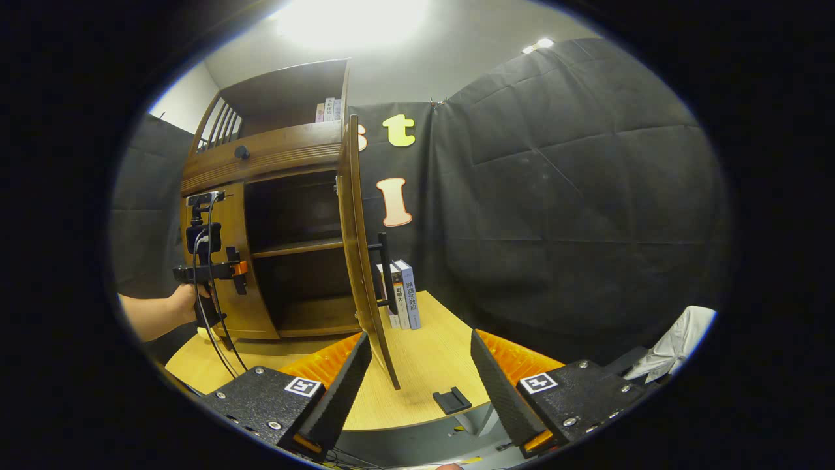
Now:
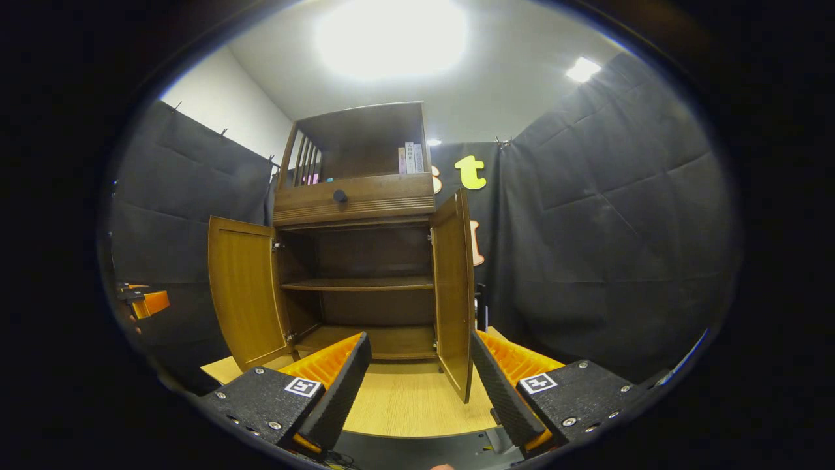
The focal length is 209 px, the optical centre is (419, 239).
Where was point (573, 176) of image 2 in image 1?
[508, 130]
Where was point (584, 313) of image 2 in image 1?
[525, 274]
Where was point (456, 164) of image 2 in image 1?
[384, 123]
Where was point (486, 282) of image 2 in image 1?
[415, 242]
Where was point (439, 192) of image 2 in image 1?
[364, 148]
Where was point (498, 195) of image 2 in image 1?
[428, 152]
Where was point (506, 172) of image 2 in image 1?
[437, 130]
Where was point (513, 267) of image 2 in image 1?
[442, 227]
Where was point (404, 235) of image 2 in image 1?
[323, 192]
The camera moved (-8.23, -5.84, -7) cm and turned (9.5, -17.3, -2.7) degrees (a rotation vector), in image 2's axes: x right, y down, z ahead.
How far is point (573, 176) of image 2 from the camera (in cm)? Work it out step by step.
Match in image 1: (508, 130)
Lens distortion: too large to triangulate
Depth ~ 66.6 cm
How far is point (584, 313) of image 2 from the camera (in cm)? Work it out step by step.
Match in image 1: (525, 274)
Lens distortion: too large to triangulate
Depth ~ 55.3 cm
